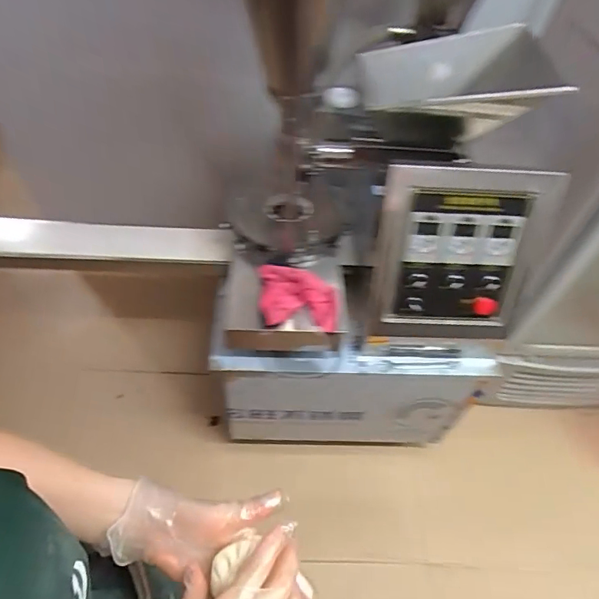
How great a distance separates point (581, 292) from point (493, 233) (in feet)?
1.50

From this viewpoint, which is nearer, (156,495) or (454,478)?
(156,495)

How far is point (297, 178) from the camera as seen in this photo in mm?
1057

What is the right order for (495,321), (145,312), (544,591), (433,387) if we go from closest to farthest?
1. (495,321)
2. (433,387)
3. (544,591)
4. (145,312)

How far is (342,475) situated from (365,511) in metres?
0.12

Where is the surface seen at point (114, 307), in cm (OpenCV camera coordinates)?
(-75.3, 3.3, 177.2)

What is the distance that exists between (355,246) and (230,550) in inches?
35.92

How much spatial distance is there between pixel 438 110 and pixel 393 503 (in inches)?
44.81

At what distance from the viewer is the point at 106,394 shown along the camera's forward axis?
1.55 meters

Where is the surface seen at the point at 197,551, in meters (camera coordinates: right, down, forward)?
(-0.092, 0.228, 0.394)

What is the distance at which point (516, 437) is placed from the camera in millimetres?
1448

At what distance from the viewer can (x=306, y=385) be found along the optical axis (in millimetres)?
1080

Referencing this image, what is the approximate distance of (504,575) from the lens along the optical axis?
4.120 ft

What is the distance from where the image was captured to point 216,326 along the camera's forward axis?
3.436 ft

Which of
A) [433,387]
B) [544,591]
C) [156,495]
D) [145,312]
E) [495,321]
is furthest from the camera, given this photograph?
[145,312]

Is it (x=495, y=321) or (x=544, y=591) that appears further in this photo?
(x=544, y=591)

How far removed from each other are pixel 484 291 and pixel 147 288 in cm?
132.2

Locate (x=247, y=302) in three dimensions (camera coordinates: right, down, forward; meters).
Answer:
(-0.121, 0.006, 1.014)

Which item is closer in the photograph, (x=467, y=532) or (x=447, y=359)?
(x=447, y=359)

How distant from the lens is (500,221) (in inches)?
34.58

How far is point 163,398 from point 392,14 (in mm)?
1331

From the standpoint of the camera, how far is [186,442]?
4.838 ft

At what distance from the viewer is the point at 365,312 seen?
1185mm
